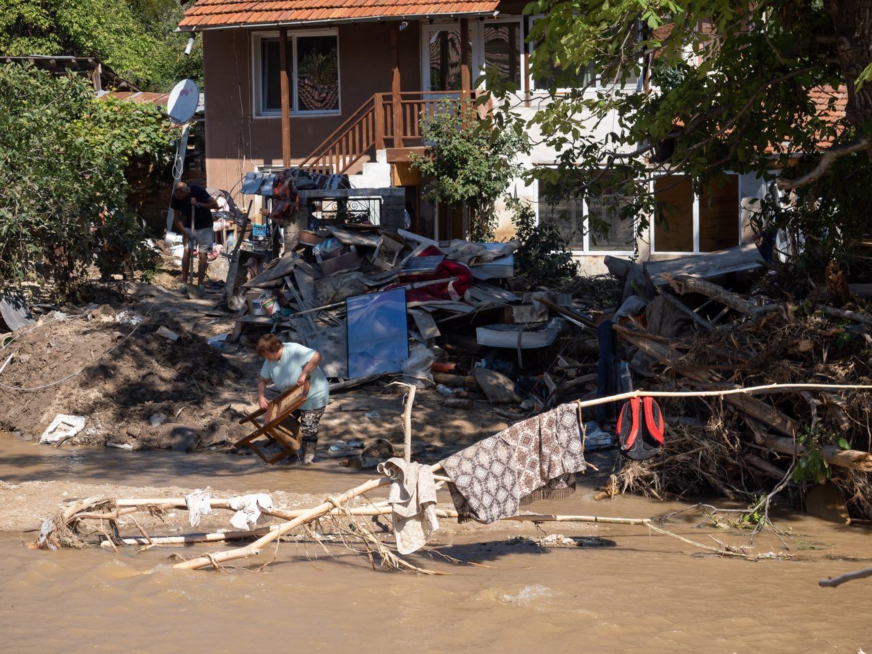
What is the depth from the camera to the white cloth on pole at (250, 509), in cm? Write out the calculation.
Edges: (227, 502), (272, 502)
Physical size parallel to the image plane ≈ 29.6 cm
Apparent size = 272 − 227 = 45 px
Focal length ≈ 1860 px
Distance from the camera = focal length × physical size ÷ apparent size = 1860 × 29.6 ÷ 45 = 1223.5 cm
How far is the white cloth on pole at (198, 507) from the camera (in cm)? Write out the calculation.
Edges: (198, 489), (198, 526)
Physical size parallel to the image plane ≈ 24.0 cm
Apparent size = 526 − 489 = 37 px
Distance from the camera = focal length × physical size ÷ apparent size = 1860 × 24.0 ÷ 37 = 1206.5 cm
